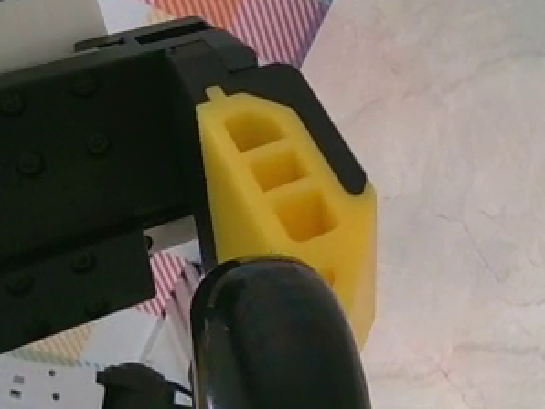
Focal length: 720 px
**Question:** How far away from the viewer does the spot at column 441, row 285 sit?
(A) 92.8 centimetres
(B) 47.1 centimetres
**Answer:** (B)

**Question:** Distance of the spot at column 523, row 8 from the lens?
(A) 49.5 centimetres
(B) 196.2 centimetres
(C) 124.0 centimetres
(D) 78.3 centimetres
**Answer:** (A)

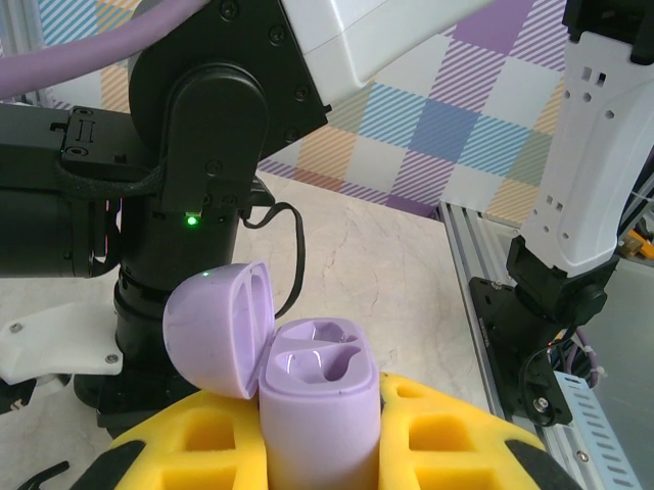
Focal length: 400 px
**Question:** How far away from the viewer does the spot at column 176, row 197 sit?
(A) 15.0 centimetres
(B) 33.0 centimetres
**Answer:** (A)

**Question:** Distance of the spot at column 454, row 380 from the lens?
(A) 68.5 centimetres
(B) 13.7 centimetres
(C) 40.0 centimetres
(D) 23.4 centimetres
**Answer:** (C)

